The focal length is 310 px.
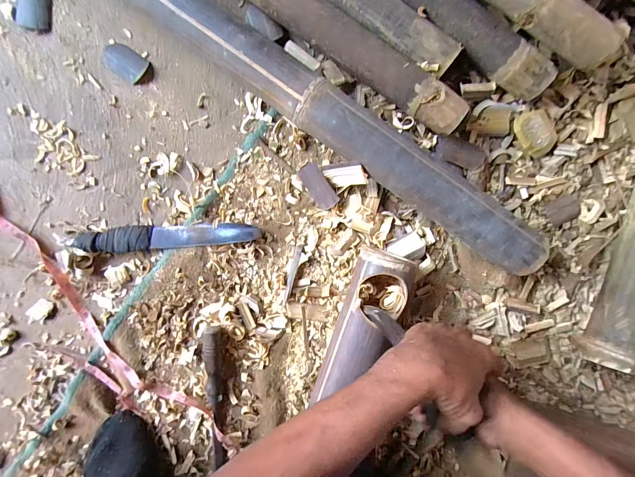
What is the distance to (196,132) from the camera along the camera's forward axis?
46.8 centimetres

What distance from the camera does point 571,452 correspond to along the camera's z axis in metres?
0.279

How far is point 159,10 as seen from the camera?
0.394 m

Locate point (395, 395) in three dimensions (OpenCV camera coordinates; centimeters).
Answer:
(6.4, 12.9, 26.0)

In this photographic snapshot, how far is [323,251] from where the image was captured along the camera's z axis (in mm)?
477

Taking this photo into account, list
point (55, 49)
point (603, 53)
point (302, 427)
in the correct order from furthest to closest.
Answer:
1. point (55, 49)
2. point (603, 53)
3. point (302, 427)

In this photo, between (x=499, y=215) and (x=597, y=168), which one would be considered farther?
(x=597, y=168)

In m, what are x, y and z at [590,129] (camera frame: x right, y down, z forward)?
(0.416, -0.166, 0.479)

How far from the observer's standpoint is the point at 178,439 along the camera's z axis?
0.469 m

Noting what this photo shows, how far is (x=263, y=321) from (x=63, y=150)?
38.2 cm

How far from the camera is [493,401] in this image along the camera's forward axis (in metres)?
0.315

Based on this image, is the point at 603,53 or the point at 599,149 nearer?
the point at 603,53

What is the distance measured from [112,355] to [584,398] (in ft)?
2.398

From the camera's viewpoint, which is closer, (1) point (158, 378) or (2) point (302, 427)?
(2) point (302, 427)

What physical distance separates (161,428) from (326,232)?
380 mm

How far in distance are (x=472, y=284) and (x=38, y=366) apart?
2.142 ft

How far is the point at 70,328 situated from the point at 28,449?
0.577 ft

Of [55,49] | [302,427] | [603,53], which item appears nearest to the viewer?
[302,427]

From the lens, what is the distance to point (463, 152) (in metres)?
0.469

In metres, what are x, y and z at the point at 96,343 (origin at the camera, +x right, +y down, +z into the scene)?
(-0.323, 0.152, 0.459)

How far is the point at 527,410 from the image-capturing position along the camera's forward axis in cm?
30.6

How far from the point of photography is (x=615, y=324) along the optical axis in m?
0.438

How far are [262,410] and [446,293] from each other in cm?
33.3
